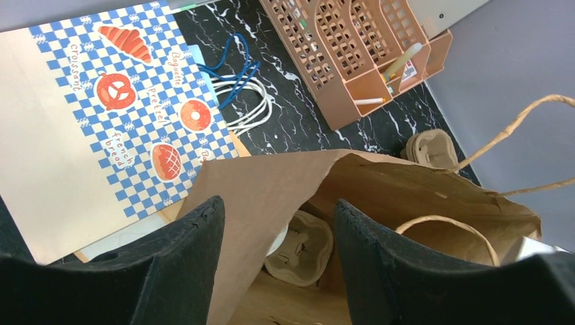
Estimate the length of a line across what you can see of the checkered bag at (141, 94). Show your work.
Actual size ≈ 17.7 cm
Edge pixels: (78, 126), (197, 68)
Size in pixels = √((197 − 78)² + (126 − 68)²) = 132 px
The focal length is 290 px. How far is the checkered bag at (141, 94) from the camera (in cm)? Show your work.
Depth = focal length × actual size ÷ size in pixels = 290 × 17.7 ÷ 132 = 38.9 cm
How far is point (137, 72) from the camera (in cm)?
40.8
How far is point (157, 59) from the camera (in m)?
0.418
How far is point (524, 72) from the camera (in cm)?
56.1
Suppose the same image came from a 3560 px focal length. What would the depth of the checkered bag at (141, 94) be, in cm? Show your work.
Depth = focal length × actual size ÷ size in pixels = 3560 × 17.7 ÷ 132 = 477.4 cm
